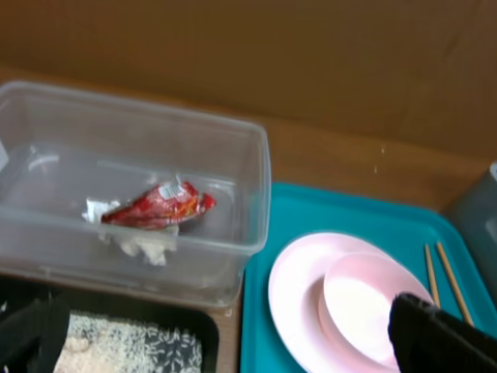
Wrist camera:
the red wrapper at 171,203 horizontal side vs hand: Left
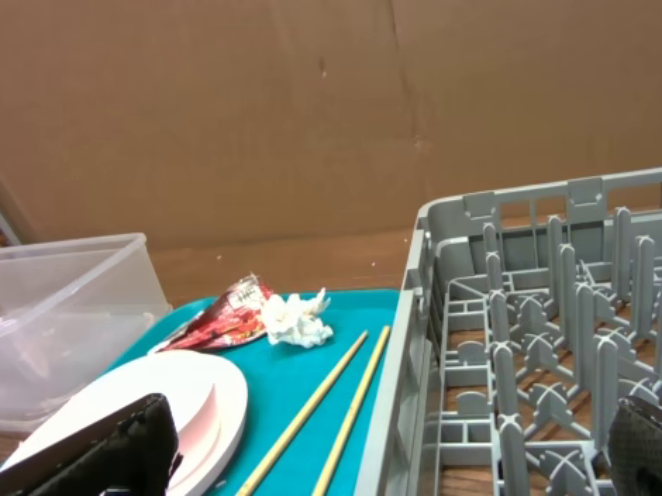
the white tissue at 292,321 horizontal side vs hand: Left
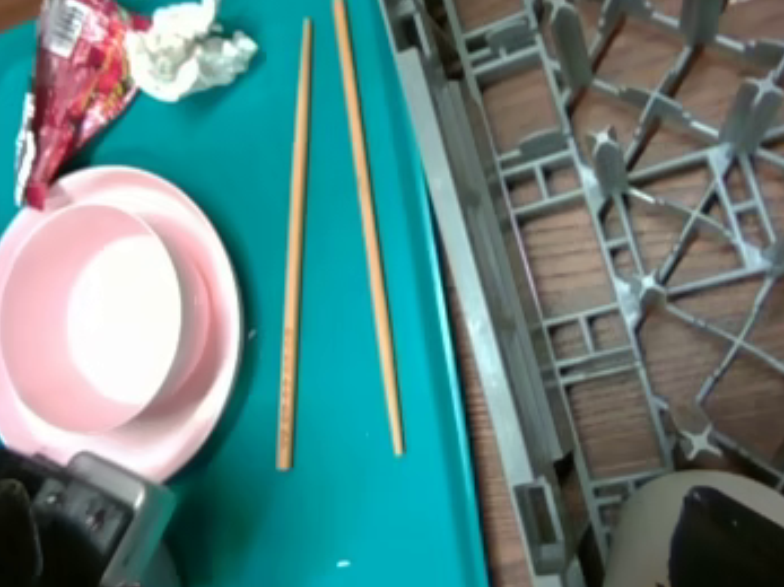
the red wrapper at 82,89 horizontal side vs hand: Left
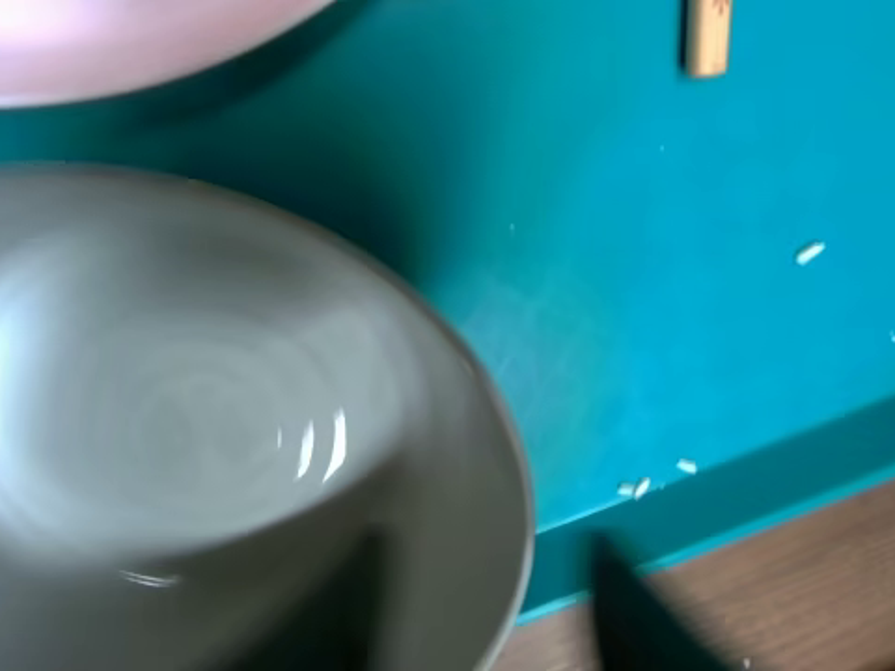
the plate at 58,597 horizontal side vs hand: Left
